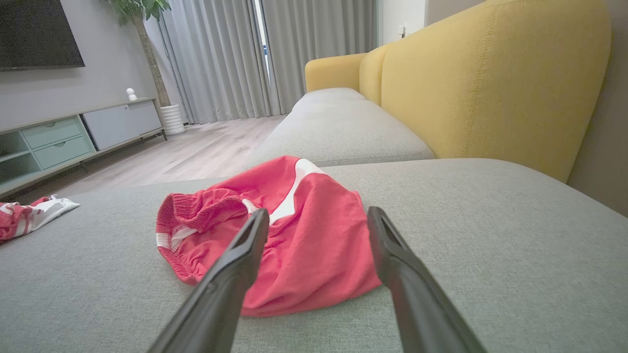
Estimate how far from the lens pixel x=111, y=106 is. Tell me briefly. I'd estimate 7.1 ft.
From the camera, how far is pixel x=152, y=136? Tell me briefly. Depth: 10.2 ft.
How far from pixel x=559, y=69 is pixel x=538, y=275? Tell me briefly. About 1.7 ft, straight-line.
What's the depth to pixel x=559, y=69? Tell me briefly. Depth: 1.6 ft.
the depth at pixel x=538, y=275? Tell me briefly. Looks like 0.7 ft.
